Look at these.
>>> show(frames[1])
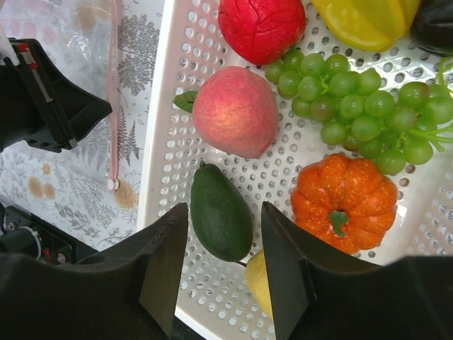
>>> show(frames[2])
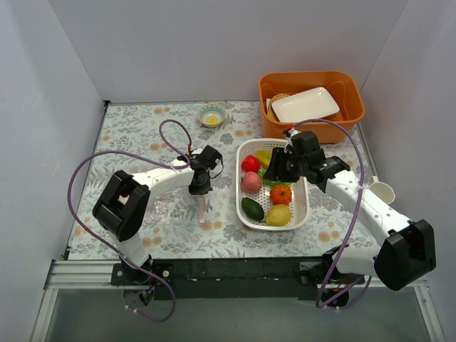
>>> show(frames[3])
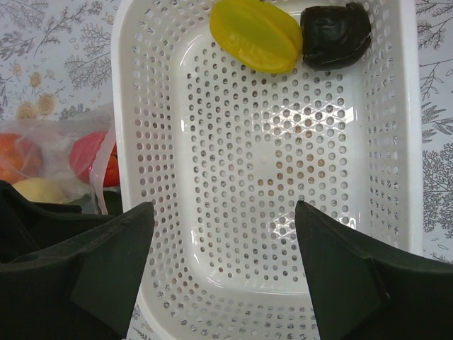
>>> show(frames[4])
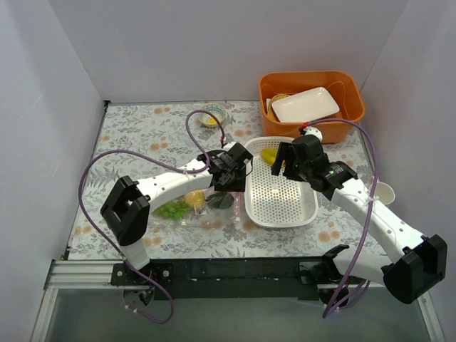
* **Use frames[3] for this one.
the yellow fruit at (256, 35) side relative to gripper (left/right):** right
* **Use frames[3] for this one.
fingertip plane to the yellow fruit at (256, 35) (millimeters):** 169
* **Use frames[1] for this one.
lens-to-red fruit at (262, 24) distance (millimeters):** 196
